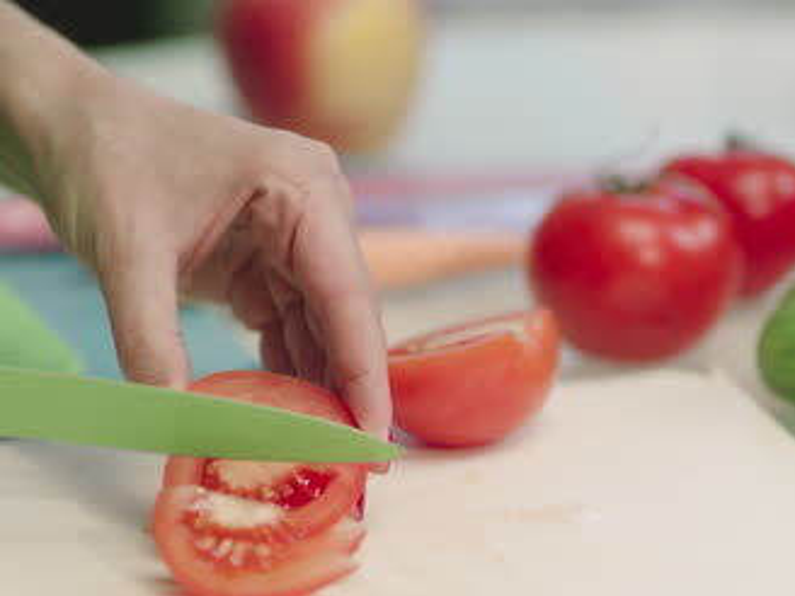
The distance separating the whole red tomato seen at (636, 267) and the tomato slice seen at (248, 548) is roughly 228 millimetres.
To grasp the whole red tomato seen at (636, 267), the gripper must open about 73 millimetres.
